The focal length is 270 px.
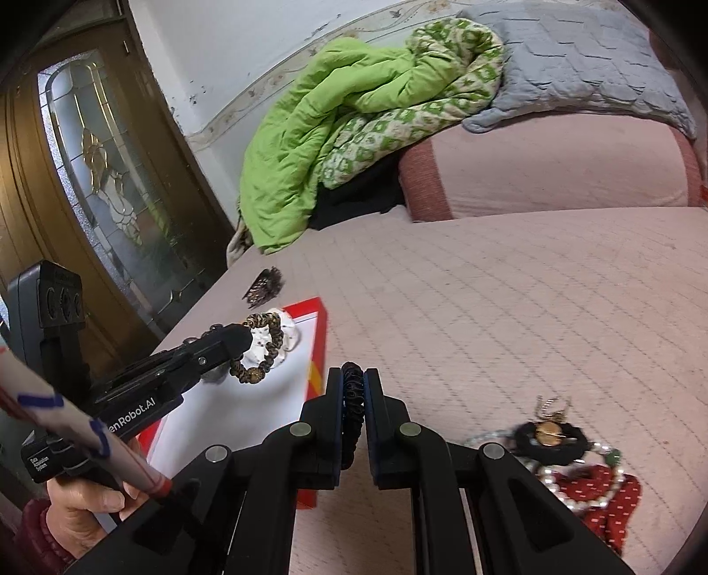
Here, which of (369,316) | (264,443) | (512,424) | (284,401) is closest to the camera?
(264,443)

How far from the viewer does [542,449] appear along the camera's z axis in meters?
0.121

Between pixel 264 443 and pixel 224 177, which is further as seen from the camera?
pixel 224 177

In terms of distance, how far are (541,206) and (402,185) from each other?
12.26 inches

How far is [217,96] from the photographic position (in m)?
0.775

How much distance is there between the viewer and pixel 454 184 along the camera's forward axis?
1.536 feet

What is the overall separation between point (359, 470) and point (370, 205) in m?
0.569

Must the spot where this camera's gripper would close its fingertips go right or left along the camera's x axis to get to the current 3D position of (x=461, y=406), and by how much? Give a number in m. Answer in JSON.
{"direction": "right", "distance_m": 0.090}

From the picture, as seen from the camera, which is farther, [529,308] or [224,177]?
[224,177]

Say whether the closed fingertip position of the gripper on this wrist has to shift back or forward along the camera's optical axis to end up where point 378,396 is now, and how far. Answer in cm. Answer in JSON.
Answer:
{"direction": "back", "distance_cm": 3.2}

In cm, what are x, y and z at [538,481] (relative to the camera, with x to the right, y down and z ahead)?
(5.1, 4.7, 4.8)

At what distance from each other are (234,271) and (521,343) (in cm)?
70.2

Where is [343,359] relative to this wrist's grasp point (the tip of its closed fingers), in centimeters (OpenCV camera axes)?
(-0.8, 2.3, 16.8)

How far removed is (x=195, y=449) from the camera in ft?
0.797

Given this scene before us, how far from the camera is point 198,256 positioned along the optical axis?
1001 millimetres

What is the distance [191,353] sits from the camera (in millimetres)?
138

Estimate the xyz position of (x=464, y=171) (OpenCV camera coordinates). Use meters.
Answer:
(0.222, -0.259, 0.446)

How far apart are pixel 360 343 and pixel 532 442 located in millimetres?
211

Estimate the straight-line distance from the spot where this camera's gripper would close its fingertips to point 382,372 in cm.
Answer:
13.8

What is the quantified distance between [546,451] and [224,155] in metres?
1.323

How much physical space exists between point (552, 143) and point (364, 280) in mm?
447

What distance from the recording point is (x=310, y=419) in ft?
0.282

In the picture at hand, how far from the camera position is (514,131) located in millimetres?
364

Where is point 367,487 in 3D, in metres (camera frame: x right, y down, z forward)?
(0.014, 0.136, 0.171)

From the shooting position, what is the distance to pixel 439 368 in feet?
0.777

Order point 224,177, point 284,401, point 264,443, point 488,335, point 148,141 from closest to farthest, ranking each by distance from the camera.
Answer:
point 264,443 → point 488,335 → point 284,401 → point 148,141 → point 224,177
